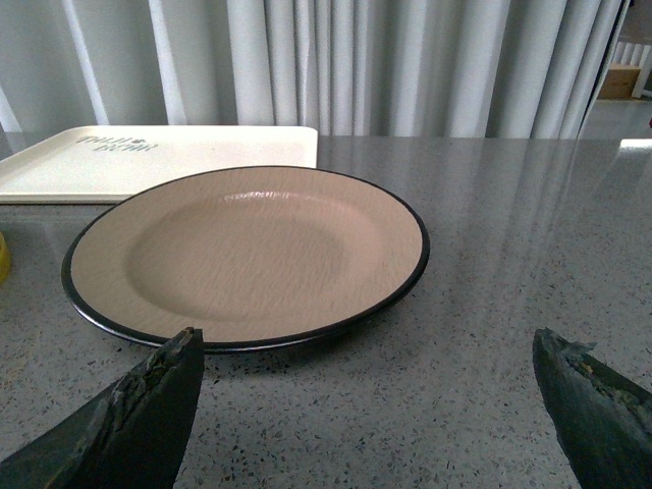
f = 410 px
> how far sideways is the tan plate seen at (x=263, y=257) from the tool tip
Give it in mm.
54 mm left
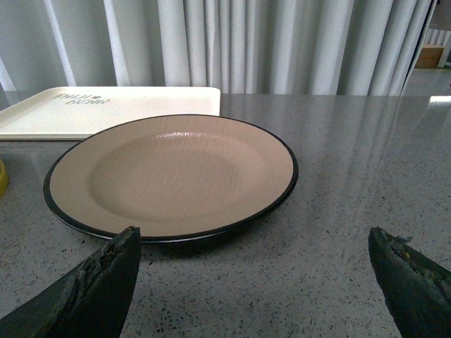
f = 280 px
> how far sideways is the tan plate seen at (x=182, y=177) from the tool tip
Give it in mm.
54 mm left
